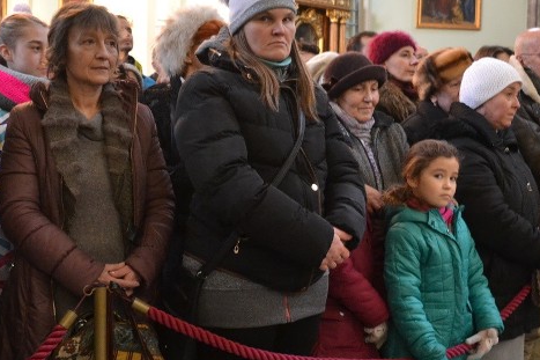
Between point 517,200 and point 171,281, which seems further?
point 517,200

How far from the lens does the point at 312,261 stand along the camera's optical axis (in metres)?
2.67

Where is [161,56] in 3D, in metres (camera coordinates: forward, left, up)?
(3.61, 0.44, 0.50)

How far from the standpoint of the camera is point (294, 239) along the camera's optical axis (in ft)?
8.63

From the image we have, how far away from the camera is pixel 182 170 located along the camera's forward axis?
3111 millimetres

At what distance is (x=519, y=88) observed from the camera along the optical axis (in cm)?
361

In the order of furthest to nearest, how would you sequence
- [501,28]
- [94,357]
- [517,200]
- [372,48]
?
[501,28] > [372,48] > [517,200] > [94,357]

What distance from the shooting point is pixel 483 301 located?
321 centimetres

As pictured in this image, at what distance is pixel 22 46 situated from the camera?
3.50 meters

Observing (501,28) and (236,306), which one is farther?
(501,28)

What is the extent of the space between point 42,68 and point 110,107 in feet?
2.58

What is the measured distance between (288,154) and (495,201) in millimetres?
1021

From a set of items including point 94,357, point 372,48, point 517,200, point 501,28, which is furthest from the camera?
point 501,28

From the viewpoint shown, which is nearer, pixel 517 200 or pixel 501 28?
pixel 517 200

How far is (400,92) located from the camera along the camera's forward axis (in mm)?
4093

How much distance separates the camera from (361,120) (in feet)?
11.6

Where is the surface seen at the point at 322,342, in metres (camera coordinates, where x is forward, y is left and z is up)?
(3.13, -0.19, -0.58)

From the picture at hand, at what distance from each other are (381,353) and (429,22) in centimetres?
1210

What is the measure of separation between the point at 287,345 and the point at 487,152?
120cm

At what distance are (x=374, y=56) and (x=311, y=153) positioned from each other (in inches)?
64.7

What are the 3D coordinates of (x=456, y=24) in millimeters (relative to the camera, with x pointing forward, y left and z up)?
(14709, -3158, 2629)

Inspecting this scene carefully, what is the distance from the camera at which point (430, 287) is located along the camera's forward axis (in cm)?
313

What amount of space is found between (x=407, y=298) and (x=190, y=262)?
80cm
